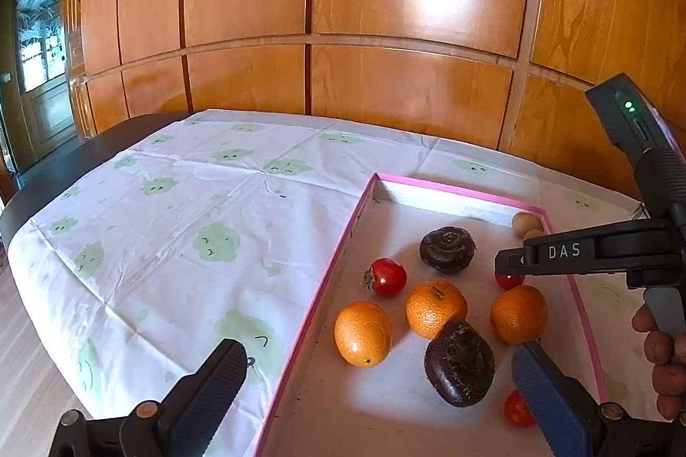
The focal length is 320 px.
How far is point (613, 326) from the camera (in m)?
0.224
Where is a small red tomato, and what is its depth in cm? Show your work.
Pixel: (385, 275)
Opposite edges: (370, 266), (401, 289)
Size in pixels = sqrt((401 - 370)**2 + (289 - 266)**2) = 39 px
True size ~ 2.7 cm
Distance from the camera = focal length * true size / size in pixels = 320 * 2.7 / 39 = 22.2 cm
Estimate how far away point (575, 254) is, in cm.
11.9
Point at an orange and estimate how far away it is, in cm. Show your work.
Pixel: (434, 301)
Opposite edges: (408, 322), (459, 290)
Size in pixels = sqrt((459 - 408)**2 + (322 - 290)**2) = 60 px
True size ~ 3.7 cm
Distance from the camera = focal length * true size / size in pixels = 320 * 3.7 / 60 = 19.7 cm
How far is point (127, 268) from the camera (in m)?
0.231
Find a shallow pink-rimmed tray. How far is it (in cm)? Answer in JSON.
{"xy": [365, 453], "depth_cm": 14.3}
